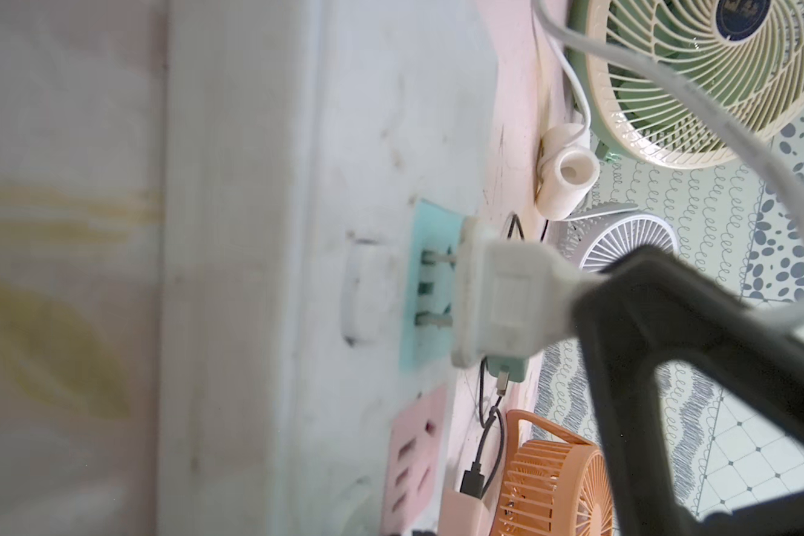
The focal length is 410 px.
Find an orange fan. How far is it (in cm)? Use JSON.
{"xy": [552, 513], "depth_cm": 33.4}
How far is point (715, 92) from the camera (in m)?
0.368
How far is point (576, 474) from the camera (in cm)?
34.2
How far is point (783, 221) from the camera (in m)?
0.598
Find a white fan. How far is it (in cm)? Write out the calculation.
Pixel: (613, 238)
Edges: (573, 251), (672, 229)
Apparent span = sqrt((672 - 573)**2 + (251 - 229)**2) = 101 px
Real span ~ 11.6 cm
Distance = focal length * real span / apparent span = 410 * 11.6 / 101 = 47.1 cm
